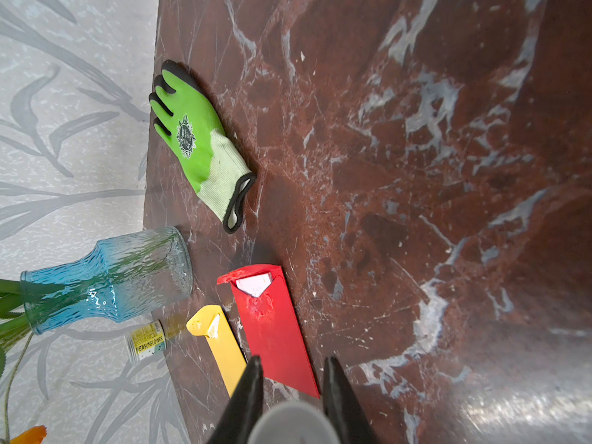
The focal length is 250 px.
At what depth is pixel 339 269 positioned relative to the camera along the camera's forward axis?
6.92 inches

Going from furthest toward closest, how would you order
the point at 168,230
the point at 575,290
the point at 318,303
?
1. the point at 168,230
2. the point at 318,303
3. the point at 575,290

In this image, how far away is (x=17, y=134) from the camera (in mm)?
397

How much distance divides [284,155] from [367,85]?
7.9 centimetres

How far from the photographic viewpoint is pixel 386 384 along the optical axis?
0.533 feet

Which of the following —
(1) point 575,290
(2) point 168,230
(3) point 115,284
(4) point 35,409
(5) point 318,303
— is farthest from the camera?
(4) point 35,409

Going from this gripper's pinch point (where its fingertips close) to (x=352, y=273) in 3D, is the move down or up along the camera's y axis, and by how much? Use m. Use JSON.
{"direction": "up", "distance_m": 0.019}

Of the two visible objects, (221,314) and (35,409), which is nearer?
(221,314)

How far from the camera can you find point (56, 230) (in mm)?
575

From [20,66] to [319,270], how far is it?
1.598 ft

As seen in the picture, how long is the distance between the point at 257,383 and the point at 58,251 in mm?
815

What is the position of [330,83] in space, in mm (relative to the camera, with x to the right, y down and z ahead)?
(21, -80, 156)

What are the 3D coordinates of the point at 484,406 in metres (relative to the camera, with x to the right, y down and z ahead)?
(0.092, 0.084, 0.123)

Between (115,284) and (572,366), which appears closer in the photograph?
(572,366)

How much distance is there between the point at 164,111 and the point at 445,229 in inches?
13.29

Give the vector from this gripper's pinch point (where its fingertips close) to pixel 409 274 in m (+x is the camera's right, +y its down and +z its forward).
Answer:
(0.064, -0.024, 0.044)

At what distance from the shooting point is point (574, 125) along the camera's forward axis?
3.44 inches

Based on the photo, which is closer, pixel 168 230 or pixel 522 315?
pixel 522 315

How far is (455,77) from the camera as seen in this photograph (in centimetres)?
11.0

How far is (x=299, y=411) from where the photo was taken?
0.218ft

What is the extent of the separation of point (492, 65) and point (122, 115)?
21.50 inches

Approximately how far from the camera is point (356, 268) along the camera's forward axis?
16.5cm

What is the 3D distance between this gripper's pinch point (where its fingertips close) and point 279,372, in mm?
188

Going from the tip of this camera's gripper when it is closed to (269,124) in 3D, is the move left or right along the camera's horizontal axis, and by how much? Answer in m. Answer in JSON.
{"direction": "left", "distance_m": 0.021}

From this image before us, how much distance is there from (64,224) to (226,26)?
61.9 centimetres

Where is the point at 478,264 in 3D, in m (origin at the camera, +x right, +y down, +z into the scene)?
(0.083, 0.018, 0.115)

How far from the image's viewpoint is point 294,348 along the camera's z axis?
8.98 inches
